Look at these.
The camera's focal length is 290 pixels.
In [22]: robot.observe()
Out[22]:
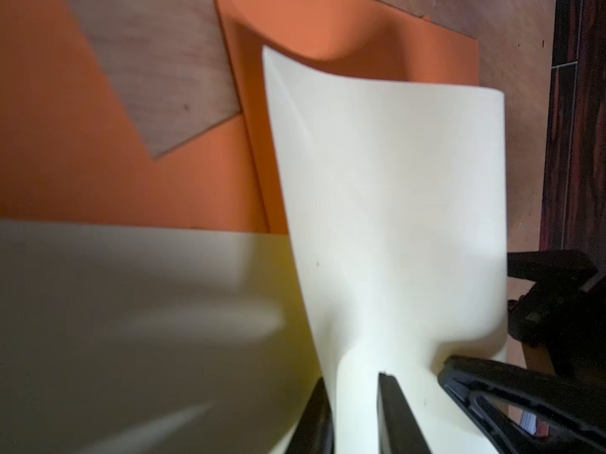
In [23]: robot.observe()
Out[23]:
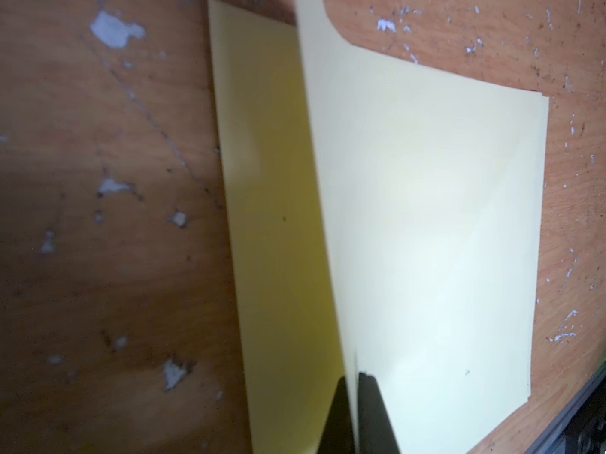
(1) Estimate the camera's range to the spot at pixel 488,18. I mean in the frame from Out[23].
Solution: 12.4 centimeters
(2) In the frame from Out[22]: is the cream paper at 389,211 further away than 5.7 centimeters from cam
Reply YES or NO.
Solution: YES
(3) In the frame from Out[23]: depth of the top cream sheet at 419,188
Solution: 11.3 centimeters
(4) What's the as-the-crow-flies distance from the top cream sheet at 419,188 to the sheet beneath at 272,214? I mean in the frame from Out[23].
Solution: 6.2 centimeters
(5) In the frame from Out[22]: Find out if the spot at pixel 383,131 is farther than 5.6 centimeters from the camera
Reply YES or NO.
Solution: YES
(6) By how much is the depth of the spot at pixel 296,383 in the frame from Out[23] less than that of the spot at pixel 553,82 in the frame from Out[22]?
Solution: 35.9 centimeters
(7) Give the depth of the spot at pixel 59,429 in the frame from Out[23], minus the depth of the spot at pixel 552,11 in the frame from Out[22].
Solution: -29.5 centimeters
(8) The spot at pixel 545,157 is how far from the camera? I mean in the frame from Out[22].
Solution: 44.8 centimeters
